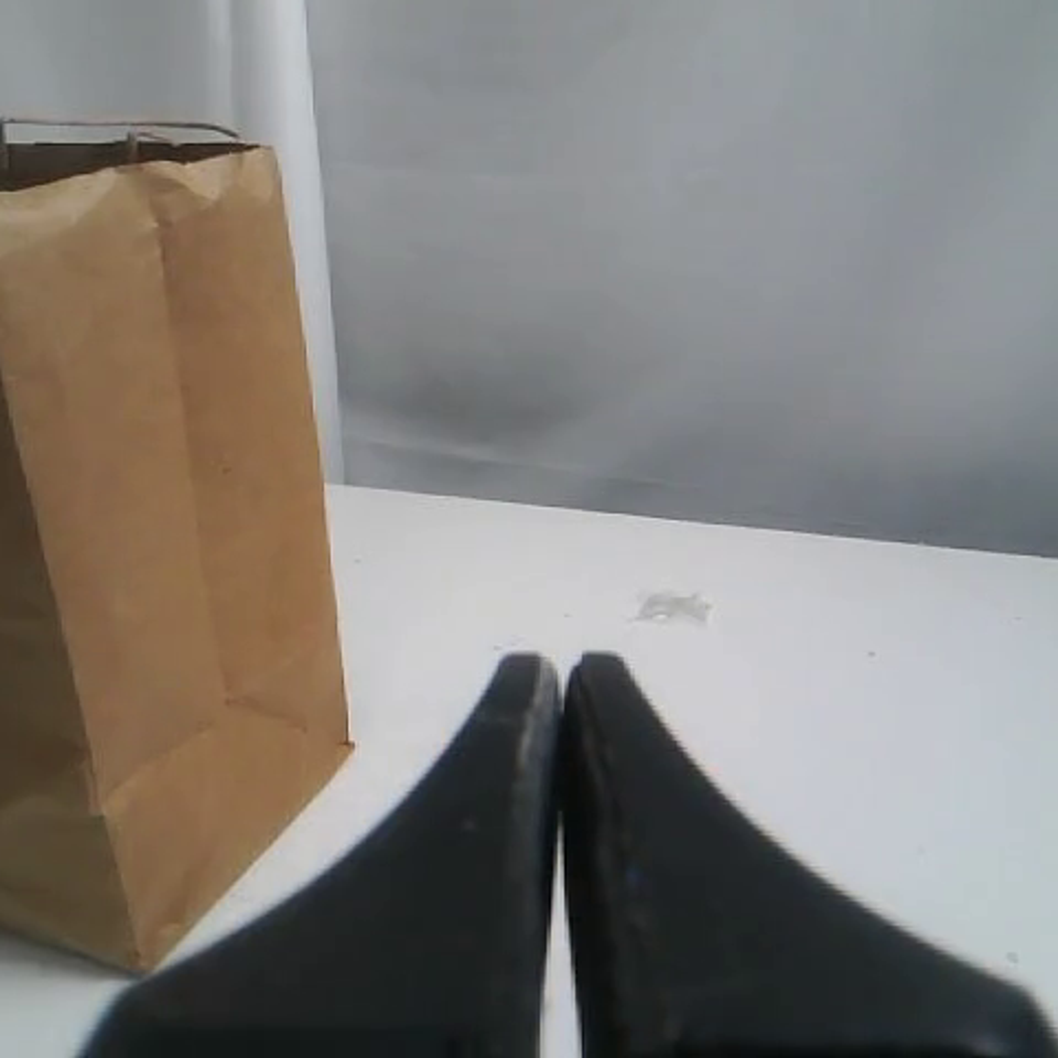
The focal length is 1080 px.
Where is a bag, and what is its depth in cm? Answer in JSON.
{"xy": [87, 532], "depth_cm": 34.2}
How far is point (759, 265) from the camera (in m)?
0.78
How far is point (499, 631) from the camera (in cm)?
61.2
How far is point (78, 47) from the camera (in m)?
0.81
